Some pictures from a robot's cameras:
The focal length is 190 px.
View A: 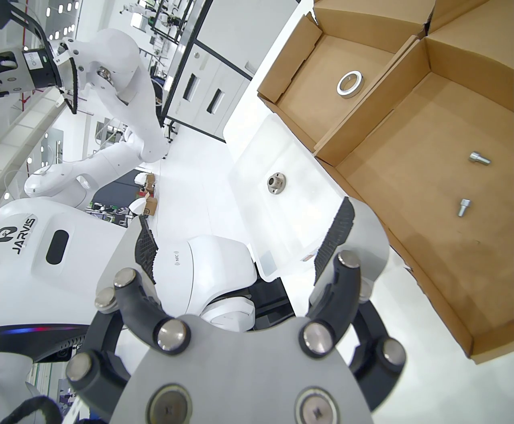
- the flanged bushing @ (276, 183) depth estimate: 468 millimetres
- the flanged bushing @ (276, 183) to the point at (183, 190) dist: 3296 millimetres
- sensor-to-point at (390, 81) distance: 267 millimetres
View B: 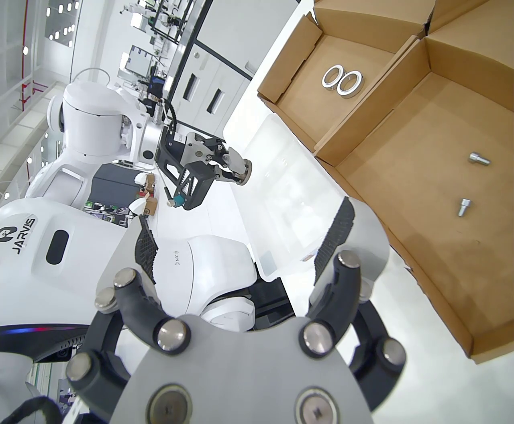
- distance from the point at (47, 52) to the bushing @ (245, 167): 8188 millimetres
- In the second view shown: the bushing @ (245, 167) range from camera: 371 millimetres
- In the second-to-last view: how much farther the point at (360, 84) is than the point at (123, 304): 284 millimetres
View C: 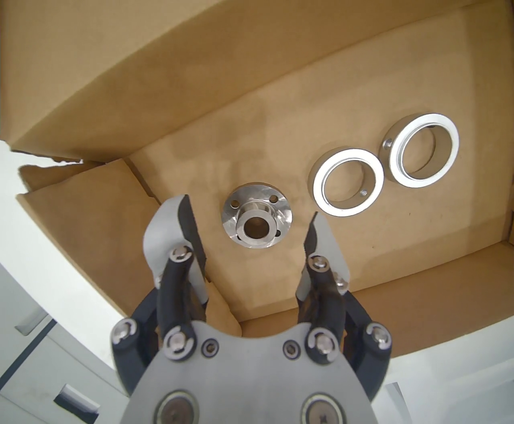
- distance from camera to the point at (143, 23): 63 millimetres
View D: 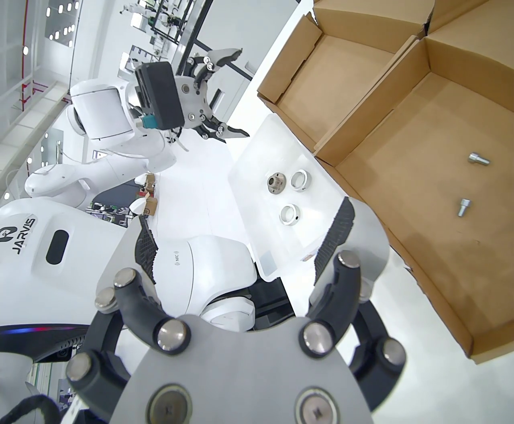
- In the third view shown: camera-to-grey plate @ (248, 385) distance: 50 millimetres
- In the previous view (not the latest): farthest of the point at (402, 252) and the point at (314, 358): the point at (402, 252)
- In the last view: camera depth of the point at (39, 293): 276 millimetres
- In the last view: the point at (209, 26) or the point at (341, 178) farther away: the point at (209, 26)
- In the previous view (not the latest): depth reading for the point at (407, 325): 151 millimetres
